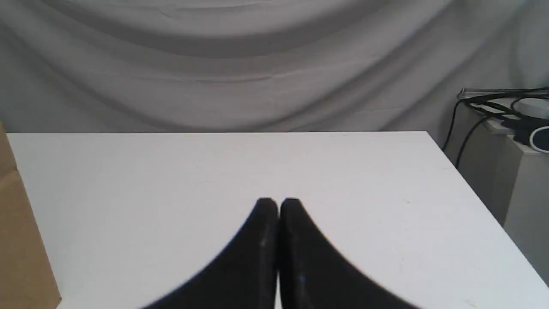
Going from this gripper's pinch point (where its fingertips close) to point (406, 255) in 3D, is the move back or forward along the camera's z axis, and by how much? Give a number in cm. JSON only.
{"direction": "forward", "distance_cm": 29.8}

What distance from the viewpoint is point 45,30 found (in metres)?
0.767

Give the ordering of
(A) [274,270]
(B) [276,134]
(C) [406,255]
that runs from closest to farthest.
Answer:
(A) [274,270] < (C) [406,255] < (B) [276,134]

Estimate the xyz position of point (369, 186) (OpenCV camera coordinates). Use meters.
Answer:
(0.125, 0.074, 0.540)

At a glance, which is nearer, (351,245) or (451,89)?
(351,245)

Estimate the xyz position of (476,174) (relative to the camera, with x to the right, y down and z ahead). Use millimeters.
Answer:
(490, 104, 972)

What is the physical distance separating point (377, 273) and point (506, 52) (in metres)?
0.732

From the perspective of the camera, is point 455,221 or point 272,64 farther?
point 272,64

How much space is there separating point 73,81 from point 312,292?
876 mm

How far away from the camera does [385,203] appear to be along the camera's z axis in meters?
0.504

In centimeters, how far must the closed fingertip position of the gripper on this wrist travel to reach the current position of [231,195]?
40.9

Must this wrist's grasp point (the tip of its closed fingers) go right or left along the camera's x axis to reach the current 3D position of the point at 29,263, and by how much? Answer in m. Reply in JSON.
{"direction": "left", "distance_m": 0.205}

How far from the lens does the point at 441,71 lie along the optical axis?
90.0cm

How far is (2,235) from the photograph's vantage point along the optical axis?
11.54 inches

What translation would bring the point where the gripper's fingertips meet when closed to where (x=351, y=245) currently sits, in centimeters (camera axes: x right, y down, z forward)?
(8.0, 9.5, 31.3)

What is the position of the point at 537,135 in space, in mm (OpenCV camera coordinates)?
(541, 7, 823)

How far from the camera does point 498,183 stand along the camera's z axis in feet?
2.953

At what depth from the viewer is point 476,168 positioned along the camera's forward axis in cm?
97.1

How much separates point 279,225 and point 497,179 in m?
0.952

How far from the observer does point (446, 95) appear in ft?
3.087

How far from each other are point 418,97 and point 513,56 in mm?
230

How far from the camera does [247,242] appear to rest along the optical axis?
3.41 inches

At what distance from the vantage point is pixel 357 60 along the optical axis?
836mm

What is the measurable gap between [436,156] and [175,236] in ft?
1.359

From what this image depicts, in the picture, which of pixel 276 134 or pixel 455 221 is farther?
pixel 276 134

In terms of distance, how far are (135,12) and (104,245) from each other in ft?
1.580

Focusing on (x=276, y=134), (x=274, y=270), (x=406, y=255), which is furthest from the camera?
(x=276, y=134)
